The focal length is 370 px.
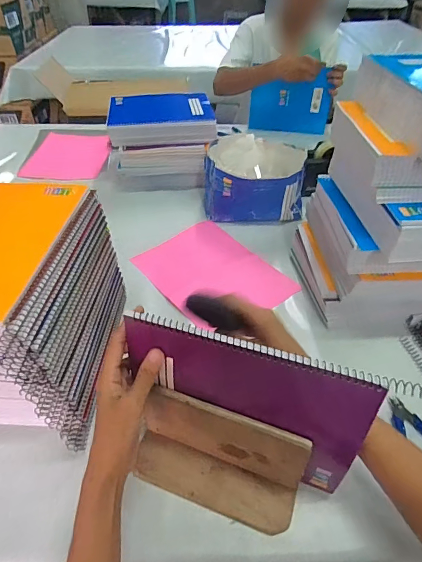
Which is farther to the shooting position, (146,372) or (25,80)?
(25,80)

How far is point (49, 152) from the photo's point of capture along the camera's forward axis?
1027 mm

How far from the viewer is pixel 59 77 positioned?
116.1 centimetres

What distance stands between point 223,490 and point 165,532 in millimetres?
81

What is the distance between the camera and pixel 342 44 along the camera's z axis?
6.770 feet

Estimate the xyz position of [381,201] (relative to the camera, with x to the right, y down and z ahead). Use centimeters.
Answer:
(21.8, -10.2, 46.9)

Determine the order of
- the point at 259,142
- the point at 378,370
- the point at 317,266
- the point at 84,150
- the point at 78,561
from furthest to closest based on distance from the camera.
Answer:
the point at 84,150, the point at 259,142, the point at 317,266, the point at 378,370, the point at 78,561

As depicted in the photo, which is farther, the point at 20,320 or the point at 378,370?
the point at 378,370

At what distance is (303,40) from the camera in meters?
1.146

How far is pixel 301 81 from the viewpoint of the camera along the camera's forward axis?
40.80 inches

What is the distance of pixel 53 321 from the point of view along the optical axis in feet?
1.321

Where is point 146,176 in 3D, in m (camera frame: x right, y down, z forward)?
(-0.156, -0.252, 0.878)

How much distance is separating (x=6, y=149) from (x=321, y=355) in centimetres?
113.2

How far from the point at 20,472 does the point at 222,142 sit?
73.3 centimetres

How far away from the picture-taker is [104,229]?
538mm

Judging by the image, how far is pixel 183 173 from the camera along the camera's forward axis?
88.5 cm

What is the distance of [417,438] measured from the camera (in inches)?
18.79

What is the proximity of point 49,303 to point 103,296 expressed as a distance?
0.149 metres

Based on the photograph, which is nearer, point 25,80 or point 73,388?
point 73,388

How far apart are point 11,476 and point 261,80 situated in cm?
109.7

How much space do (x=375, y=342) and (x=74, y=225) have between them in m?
0.486

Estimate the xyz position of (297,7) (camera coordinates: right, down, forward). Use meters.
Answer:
(0.262, -0.827, 1.104)

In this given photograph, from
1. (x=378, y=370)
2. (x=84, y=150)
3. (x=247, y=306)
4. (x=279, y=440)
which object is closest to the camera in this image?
(x=279, y=440)
